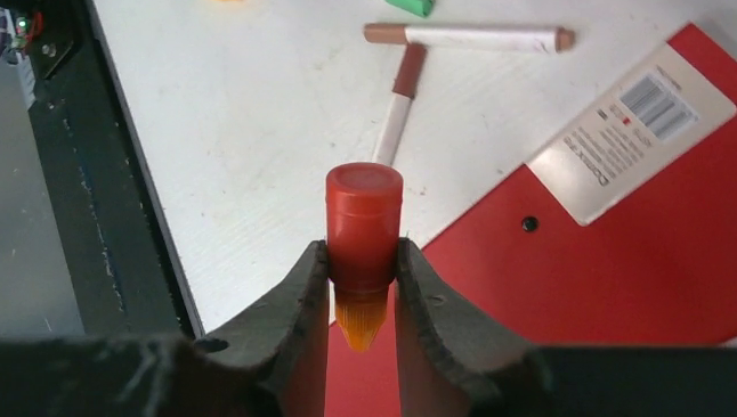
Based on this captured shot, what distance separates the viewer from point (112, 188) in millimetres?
450

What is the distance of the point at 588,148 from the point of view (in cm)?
22.9

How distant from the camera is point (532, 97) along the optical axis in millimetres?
261

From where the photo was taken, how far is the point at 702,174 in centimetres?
20.8

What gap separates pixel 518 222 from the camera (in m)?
0.247

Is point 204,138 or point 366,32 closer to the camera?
point 366,32

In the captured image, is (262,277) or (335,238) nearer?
(335,238)

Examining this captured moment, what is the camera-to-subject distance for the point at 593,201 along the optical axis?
0.229m

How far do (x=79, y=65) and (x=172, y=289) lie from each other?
0.823ft

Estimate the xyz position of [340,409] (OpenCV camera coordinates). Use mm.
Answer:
(-17, 123, 305)

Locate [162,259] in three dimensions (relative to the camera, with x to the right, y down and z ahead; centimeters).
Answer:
(-17.5, 4.3, 42.0)

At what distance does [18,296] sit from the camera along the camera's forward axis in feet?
1.761

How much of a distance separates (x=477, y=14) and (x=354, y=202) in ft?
0.648

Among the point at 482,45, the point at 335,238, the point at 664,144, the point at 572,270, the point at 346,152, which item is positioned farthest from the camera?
the point at 346,152

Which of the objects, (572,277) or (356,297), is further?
(572,277)

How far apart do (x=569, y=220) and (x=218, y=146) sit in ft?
0.862

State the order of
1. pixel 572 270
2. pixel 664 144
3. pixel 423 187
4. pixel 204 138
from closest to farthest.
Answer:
pixel 664 144, pixel 572 270, pixel 423 187, pixel 204 138

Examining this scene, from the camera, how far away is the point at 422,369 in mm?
80

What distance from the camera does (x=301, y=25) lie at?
1.111ft

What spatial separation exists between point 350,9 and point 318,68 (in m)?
0.044

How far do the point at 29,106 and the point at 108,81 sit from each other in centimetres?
13.5

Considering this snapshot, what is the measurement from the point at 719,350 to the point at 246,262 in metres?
0.351

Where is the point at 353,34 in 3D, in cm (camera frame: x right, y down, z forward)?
(-1.0, -11.3, 31.7)
